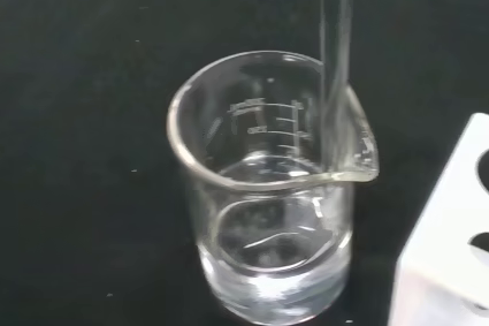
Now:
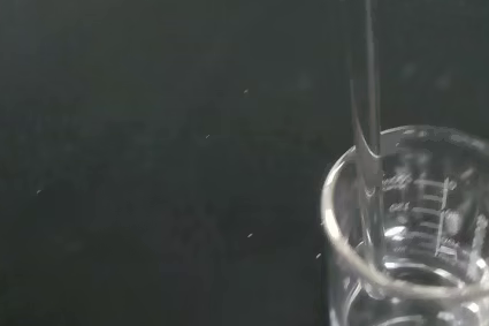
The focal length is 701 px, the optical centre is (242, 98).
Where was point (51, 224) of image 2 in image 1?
out of view
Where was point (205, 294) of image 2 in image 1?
[88, 226]
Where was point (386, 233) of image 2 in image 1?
[247, 156]
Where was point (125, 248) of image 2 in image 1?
[13, 189]
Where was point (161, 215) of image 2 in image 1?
[49, 158]
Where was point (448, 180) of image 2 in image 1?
[295, 101]
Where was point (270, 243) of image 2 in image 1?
[153, 178]
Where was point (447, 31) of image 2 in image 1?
out of view
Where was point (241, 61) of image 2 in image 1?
[134, 14]
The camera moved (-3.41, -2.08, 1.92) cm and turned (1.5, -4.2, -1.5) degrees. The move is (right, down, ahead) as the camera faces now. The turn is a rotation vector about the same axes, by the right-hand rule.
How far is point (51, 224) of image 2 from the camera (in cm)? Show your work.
In image 1: out of view, so can't triangulate
Depth: about 36.1 cm
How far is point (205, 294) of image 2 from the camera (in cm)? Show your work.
In image 1: (88, 226)
Lens distortion: small
With the camera's turn undone = (88, 226) rotated by (-1.5, 4.2, 1.5) degrees = (137, 240)
Shift in x = 137 - 205 = -68 px
Pixels from centre = 137 - 242 = -105 px
Depth = (focal length * move right - pixels from centre * move ahead) / shift = (701 * (-3.41) - (-105) * 1.92) / (-68) = (-2390.41 - (-201.6)) / (-68) = -2188.81 / (-68) = 32.2 cm
